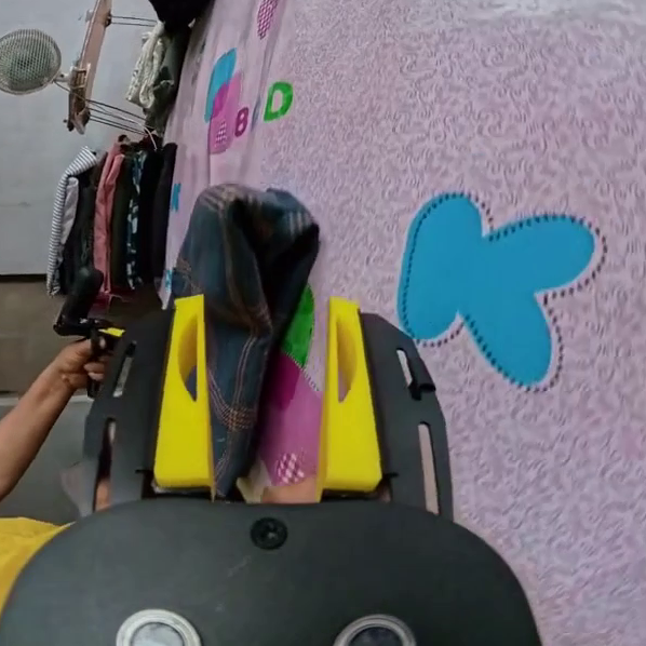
the spot at <307, 277>/the spot at <215, 293> farther from lens: the spot at <307, 277>
depth to the spot at <225, 325>: 231 mm
farther of the spot at <299, 298> and the spot at <264, 563>: the spot at <299, 298>
sensor-to-spot at <318, 372> distance: 233 mm
camera-to-spot at <272, 260> distance: 217 mm
the spot at <215, 293> to the spot at <307, 277> dist: 74 mm
